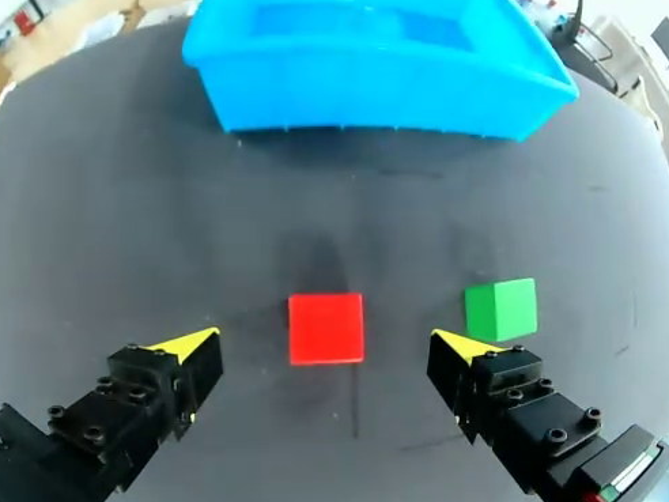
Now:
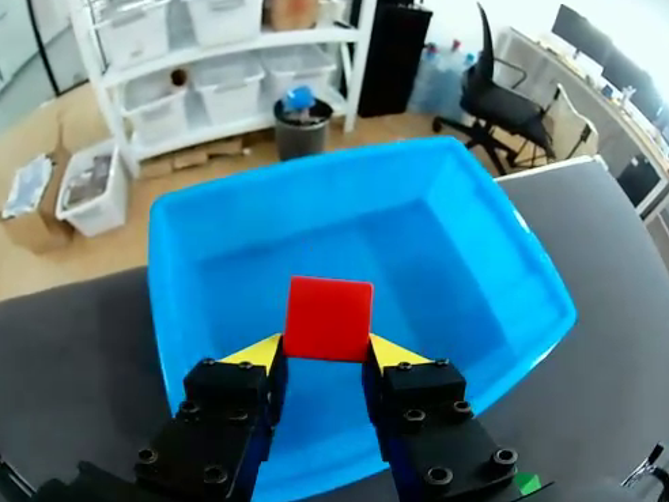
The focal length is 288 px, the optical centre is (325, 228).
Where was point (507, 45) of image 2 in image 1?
[604, 26]
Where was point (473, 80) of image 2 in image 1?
[559, 35]
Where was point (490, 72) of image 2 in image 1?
[575, 32]
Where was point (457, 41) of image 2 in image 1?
[553, 1]
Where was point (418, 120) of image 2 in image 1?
hidden
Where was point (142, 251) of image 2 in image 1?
hidden
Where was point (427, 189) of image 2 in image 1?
[461, 11]
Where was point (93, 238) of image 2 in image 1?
hidden
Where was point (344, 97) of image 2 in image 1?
hidden
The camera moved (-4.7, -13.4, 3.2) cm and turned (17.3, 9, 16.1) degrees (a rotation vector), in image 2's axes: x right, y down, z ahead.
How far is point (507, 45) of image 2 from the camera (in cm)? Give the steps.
In image 1: (604, 26)
Lens distortion: too large to triangulate
Depth by eye ≈ 166.6 cm
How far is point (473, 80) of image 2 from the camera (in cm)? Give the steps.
In image 1: (559, 35)
Lens distortion: too large to triangulate
Depth by eye ≈ 108.3 cm
